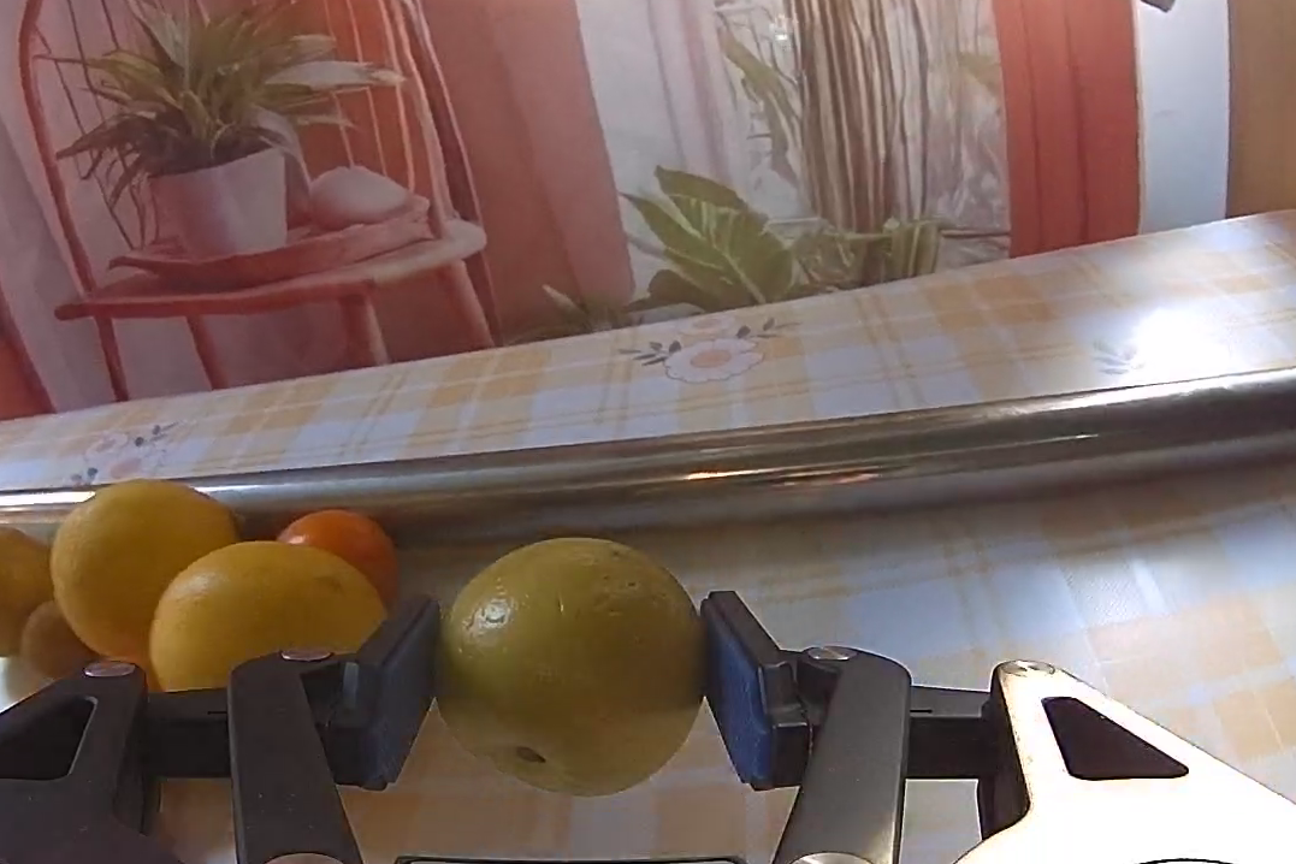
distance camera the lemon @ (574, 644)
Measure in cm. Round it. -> 12
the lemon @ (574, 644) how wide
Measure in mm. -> 39
